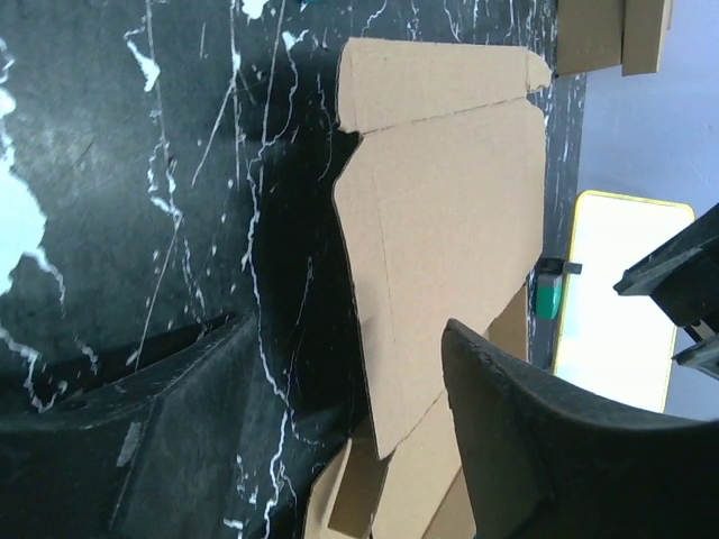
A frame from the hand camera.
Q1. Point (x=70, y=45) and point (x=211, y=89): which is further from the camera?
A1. Point (x=211, y=89).

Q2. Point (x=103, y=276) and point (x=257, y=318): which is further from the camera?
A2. Point (x=257, y=318).

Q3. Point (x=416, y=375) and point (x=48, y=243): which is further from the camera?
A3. Point (x=416, y=375).

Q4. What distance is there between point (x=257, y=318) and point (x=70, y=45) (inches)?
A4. About 3.7 inches.

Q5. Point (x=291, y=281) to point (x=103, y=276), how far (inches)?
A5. About 2.8 inches.

